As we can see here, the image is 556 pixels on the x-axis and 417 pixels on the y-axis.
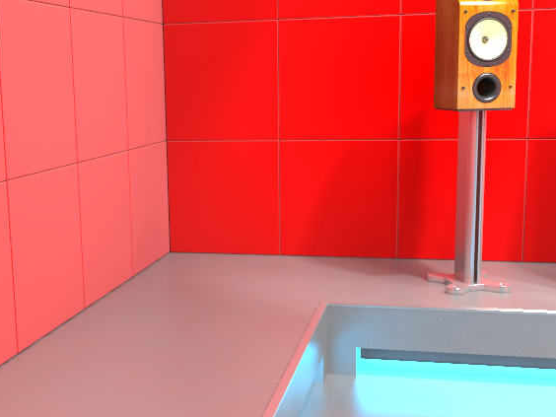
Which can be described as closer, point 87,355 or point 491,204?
point 87,355

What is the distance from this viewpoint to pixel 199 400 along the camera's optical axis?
6.86ft

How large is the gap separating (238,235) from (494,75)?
52.5 inches

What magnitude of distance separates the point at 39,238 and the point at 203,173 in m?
1.32

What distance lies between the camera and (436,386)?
291 cm

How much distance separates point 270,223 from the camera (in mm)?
3804

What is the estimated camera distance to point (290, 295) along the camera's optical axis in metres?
3.12

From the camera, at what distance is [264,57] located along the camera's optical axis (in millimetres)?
3702

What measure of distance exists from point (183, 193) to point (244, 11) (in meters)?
0.82

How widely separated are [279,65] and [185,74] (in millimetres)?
410

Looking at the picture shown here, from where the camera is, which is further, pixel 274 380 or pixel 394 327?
pixel 394 327

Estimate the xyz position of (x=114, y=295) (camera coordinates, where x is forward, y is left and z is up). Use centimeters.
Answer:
(313, 59, -31)

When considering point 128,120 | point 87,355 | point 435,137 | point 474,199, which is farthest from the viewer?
point 435,137

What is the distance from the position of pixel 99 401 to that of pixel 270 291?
1181 mm

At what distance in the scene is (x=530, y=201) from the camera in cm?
360

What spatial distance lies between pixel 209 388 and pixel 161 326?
23.1 inches

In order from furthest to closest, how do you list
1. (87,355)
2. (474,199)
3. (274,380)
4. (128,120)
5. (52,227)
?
(128,120)
(474,199)
(52,227)
(87,355)
(274,380)

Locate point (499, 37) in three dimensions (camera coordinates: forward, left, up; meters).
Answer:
(3.03, -0.74, 0.57)

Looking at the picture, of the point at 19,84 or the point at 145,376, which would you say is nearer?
the point at 145,376

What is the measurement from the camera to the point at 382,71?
363cm

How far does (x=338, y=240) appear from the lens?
376 centimetres

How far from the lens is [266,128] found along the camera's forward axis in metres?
3.74

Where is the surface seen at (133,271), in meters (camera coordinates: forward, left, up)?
(3.42, 0.57, -0.25)
